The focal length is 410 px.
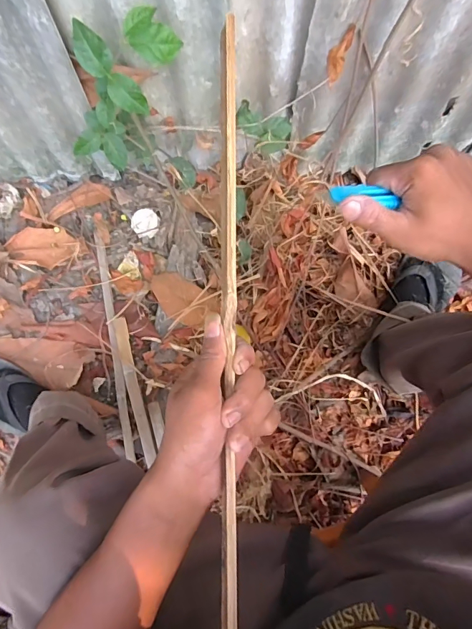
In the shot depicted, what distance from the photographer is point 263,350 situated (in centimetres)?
74.8

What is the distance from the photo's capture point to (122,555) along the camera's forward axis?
0.29 metres

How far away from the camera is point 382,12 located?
1.883ft

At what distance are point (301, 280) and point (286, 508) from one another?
1.348 ft

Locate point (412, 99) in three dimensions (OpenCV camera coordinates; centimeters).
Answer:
(29.8, -36.1, 72.1)

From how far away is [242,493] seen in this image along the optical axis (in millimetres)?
715

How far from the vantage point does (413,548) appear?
1.387 feet

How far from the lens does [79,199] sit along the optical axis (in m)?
0.82

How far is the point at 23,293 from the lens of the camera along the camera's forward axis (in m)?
0.81

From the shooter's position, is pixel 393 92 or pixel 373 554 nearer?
pixel 373 554

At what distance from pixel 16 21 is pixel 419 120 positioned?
65.7cm

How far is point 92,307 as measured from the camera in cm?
81.8

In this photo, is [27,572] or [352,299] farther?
[352,299]

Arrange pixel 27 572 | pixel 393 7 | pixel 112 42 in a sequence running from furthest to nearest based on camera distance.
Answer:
1. pixel 112 42
2. pixel 393 7
3. pixel 27 572

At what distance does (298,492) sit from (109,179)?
72.8 centimetres

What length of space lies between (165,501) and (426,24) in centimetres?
69.6

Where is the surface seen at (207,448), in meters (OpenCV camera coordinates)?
(-0.020, 0.092, 0.274)

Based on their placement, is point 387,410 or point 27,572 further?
point 387,410

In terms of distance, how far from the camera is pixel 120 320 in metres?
0.79

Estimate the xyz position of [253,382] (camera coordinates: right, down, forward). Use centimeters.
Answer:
(1.3, 5.1, 29.9)

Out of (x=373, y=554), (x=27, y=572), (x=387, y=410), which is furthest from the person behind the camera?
(x=387, y=410)

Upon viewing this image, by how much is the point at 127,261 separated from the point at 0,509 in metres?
0.56

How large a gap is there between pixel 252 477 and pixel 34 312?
539 mm
